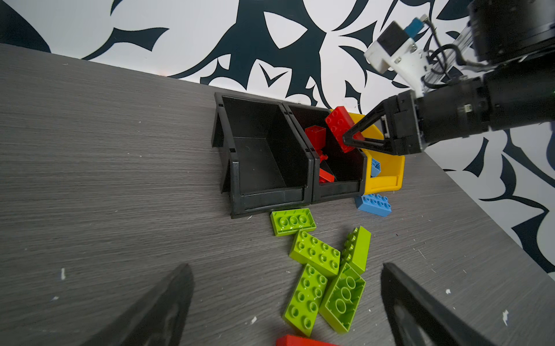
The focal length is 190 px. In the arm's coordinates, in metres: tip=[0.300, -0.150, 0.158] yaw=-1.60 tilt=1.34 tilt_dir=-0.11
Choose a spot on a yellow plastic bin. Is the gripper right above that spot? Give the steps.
Yellow plastic bin: at (387, 176)
Where the gripper would land: (228, 341)
Error right in the image ~ 0.271 m
Error up in the image ~ 0.253 m
Image right, in the arm's axes = (cos(yaw), sin(yaw)) = (cos(-1.60), sin(-1.60)) = (-0.029, -1.000)
Image up, in the arm's axes = (-sin(yaw), cos(yaw)) = (1.000, -0.029)
Move = error right * image right + error up * image up = 0.271 * (-0.029, -1.000) + 0.253 * (1.000, -0.029) = (0.245, -0.278) m
New position = tip + move = (0.300, -0.150) + (0.245, -0.278) = (0.545, -0.428) m
Length of the move = sqrt(0.245**2 + (-0.278)**2) = 0.371 m
Lined up (within 0.02 m)? 0.371 >= 0.02, so no
